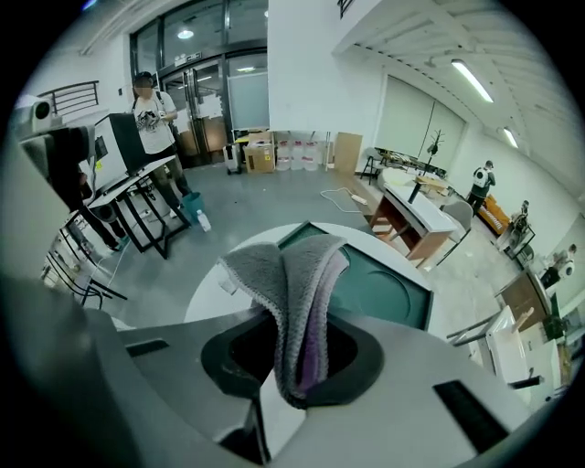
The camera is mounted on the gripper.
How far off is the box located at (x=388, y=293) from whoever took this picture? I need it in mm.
163 millimetres

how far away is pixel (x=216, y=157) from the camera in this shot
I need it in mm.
2899 millimetres

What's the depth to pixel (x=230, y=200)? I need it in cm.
171.5 centimetres

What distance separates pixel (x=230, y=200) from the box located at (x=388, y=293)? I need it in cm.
191.7 centimetres

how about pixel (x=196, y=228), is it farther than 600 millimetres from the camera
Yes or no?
yes

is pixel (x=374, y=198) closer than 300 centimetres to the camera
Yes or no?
yes

